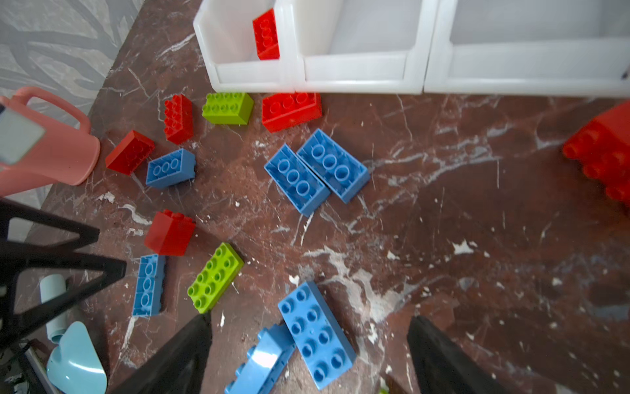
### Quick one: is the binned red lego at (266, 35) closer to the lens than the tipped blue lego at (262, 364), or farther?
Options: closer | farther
farther

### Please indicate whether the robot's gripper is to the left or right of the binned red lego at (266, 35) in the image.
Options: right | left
right

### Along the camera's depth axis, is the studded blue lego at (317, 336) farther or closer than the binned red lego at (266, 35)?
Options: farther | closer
closer

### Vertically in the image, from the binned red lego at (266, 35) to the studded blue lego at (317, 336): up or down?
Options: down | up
down

